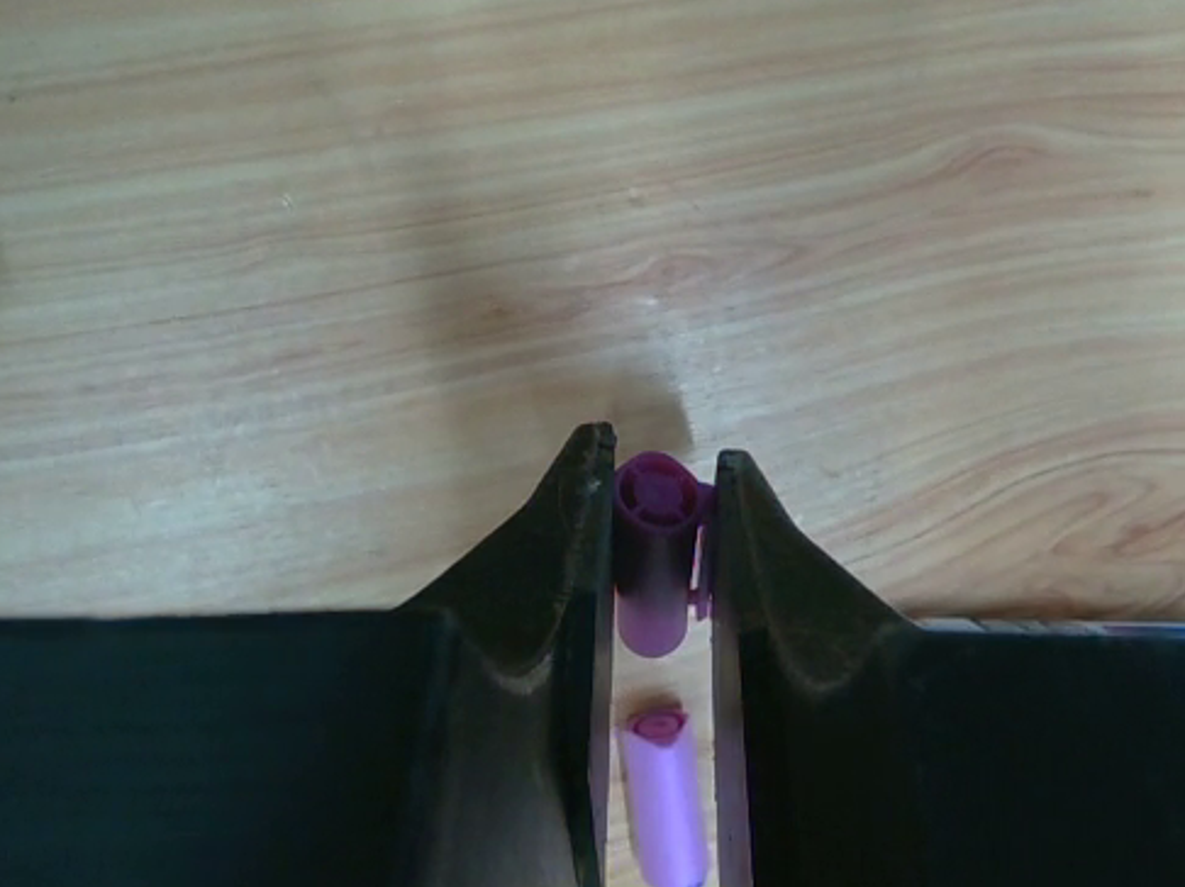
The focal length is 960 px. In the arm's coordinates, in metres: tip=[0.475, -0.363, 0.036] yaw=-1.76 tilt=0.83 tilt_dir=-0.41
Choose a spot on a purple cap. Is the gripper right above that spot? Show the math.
Purple cap: pixel (657, 576)
Spot straight below the gripper: (668, 461)
Error right in the image: about -0.006 m
Error up in the image: about -0.012 m
Image right, in the arm's axes = (cos(yaw), sin(yaw)) = (cos(-1.76), sin(-1.76)) = (-0.188, -0.982)
Image up, in the arm's axes = (-sin(yaw), cos(yaw)) = (0.982, -0.188)
Move = error right * image right + error up * image up = -0.006 * (-0.188, -0.982) + (-0.012) * (0.982, -0.188) = (-0.011, 0.008) m
Target = tip + move = (0.475, -0.363) + (-0.011, 0.008) = (0.464, -0.355) m
Length of the move = sqrt((-0.011)^2 + 0.008^2) = 0.014 m
Lined up (within 0.02 m)? 0.014 < 0.02, so yes
